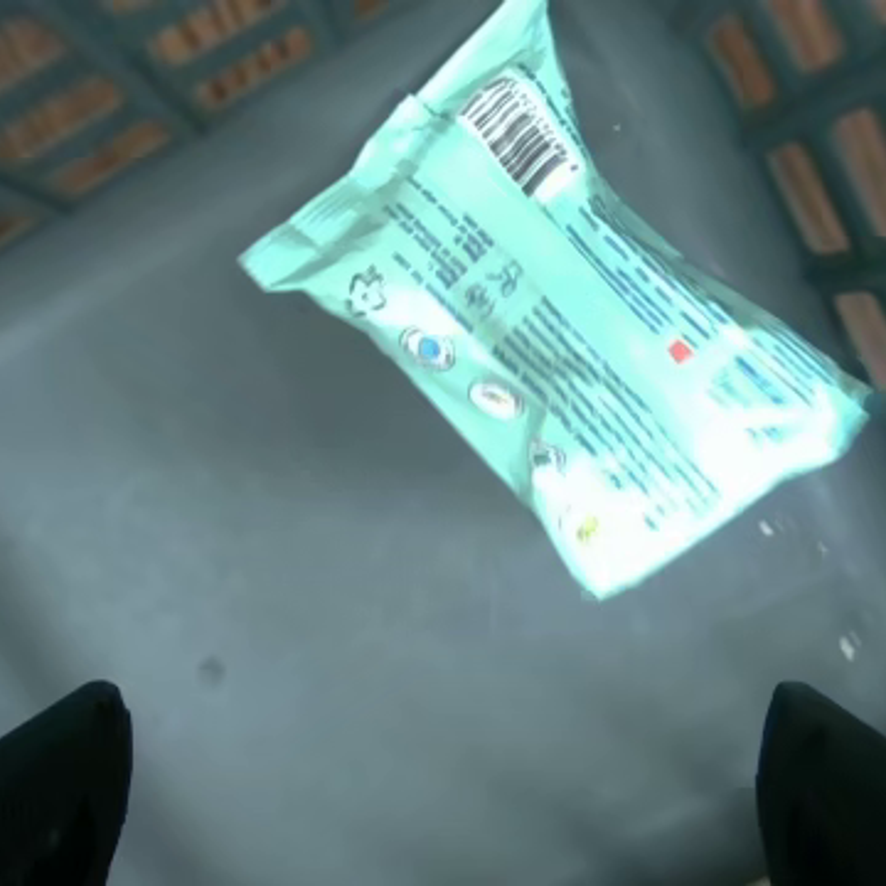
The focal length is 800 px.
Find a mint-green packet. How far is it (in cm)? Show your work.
Location: (564, 296)
Edge pixels: (383, 123), (752, 503)
Span in pixels = sqrt((752 - 383)^2 + (503 - 123)^2) = 530 px
Actual span: about 12.0 cm
Distance = focal length * actual span / span in pixels = 800 * 12.0 / 530 = 18.1 cm
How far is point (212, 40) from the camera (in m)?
0.15
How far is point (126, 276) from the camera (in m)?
0.20
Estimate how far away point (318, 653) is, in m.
0.22
